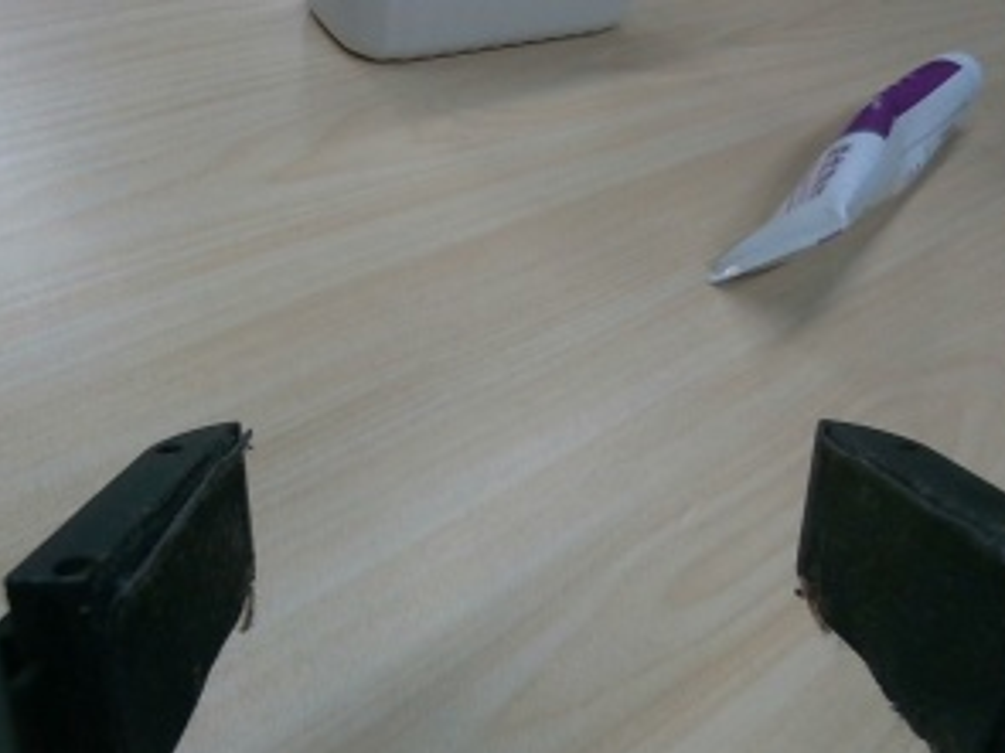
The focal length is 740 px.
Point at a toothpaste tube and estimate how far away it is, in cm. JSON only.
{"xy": [873, 161], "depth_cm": 24.1}
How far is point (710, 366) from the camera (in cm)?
21.8
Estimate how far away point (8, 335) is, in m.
0.185
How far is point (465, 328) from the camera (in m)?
0.211
